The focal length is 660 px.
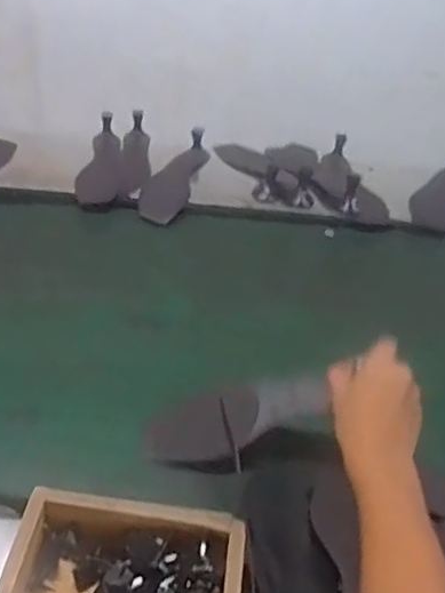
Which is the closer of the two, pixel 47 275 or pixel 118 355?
pixel 118 355

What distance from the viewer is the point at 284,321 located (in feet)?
2.851

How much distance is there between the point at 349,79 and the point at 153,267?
4.069ft

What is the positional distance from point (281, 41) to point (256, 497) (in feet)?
5.135

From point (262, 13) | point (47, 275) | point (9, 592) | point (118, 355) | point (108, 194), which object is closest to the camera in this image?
point (9, 592)

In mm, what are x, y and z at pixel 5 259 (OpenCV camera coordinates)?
(-308, -51, 907)

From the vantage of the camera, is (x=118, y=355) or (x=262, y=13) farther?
(x=262, y=13)

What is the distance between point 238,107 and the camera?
1951mm

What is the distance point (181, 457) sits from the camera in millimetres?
669

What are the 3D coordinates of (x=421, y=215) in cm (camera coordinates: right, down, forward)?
(30.7, -12.5, 107.4)

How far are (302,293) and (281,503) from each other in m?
0.405

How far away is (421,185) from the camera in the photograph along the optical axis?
114.4cm

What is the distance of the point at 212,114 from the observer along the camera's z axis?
1.946 m

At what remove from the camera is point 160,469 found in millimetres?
654

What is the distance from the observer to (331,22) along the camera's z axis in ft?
6.072

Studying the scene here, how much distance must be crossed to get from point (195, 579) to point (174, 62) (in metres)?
1.608

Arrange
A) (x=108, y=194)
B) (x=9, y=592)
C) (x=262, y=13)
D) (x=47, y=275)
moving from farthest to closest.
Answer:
1. (x=262, y=13)
2. (x=108, y=194)
3. (x=47, y=275)
4. (x=9, y=592)

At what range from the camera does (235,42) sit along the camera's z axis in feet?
6.079

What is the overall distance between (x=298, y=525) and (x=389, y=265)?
53.1 cm

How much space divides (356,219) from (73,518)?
2.282ft

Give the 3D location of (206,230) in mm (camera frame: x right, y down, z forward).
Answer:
(-27, -98, 1002)

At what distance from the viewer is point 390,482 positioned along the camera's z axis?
1.642 feet
